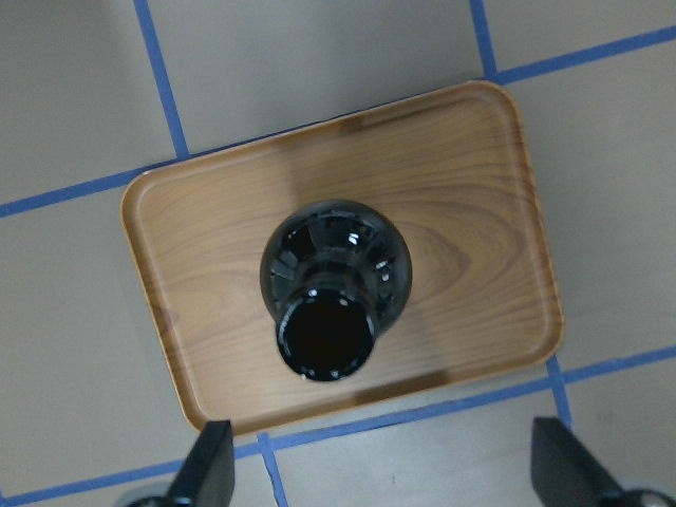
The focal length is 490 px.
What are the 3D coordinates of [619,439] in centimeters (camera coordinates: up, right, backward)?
(-15.4, 22.8, -40.1)

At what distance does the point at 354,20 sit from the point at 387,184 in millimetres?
124

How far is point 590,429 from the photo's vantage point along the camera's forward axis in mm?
400

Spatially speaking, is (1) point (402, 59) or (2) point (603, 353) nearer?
(1) point (402, 59)

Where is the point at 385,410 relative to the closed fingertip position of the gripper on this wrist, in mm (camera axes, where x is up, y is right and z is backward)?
(-71, 23, -240)

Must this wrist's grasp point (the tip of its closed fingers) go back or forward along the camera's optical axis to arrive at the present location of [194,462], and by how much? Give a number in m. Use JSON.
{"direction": "back", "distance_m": 0.038}

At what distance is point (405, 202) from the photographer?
0.377m

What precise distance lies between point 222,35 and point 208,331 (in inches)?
9.01

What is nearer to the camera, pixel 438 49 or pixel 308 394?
pixel 438 49

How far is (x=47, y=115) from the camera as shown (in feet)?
1.237

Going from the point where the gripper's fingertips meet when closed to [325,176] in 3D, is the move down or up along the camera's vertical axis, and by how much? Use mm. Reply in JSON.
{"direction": "up", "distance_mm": 117}

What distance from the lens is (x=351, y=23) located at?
36.4 cm

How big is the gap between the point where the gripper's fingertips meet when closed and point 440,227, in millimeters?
240

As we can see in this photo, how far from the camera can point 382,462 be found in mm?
406

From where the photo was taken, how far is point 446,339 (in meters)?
0.389

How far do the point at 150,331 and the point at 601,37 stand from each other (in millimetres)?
415

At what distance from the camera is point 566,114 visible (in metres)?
0.369

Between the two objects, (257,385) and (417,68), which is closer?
(417,68)

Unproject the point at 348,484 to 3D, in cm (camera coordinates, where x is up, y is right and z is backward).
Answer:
(-19.4, 0.4, -40.9)

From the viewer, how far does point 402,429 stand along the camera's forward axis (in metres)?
0.402

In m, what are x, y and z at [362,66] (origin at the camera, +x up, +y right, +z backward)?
(0.140, 0.015, -0.368)

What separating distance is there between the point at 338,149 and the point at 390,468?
26.4cm

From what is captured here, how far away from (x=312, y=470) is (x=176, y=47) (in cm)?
35.5

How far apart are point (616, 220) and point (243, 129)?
297 mm

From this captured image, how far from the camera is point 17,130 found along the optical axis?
1.243 ft
